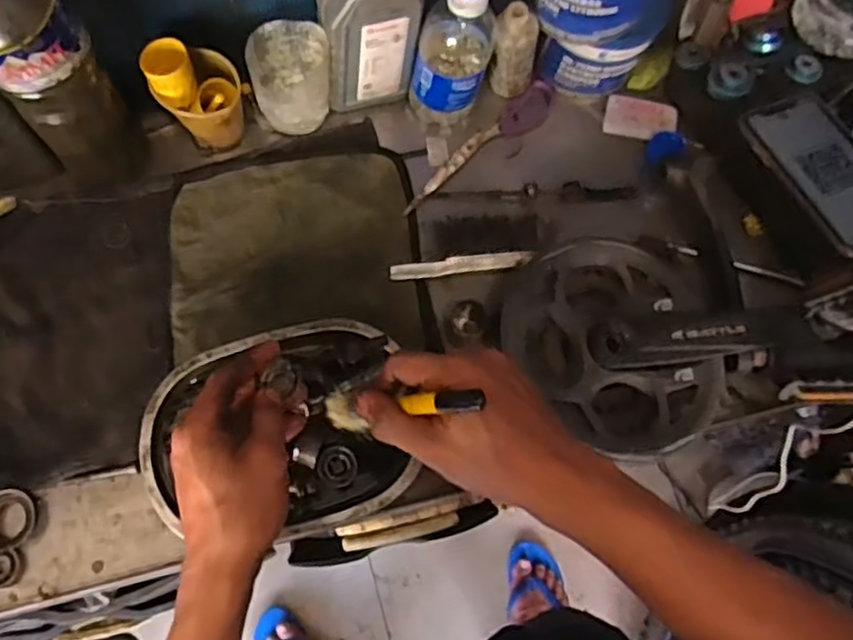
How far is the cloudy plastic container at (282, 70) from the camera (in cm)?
63.3
